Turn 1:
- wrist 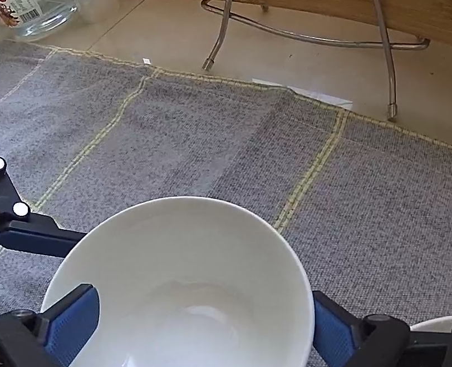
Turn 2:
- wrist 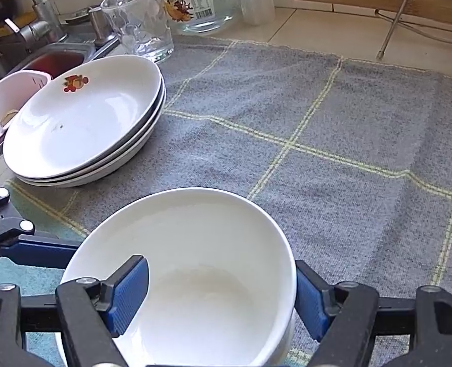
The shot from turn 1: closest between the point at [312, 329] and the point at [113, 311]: the point at [312, 329]
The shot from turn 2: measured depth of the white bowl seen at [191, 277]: 0.16m
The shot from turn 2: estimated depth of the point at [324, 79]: 0.37m
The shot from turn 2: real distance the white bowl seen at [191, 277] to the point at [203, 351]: 0.04m
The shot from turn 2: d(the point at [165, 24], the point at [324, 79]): 0.22m
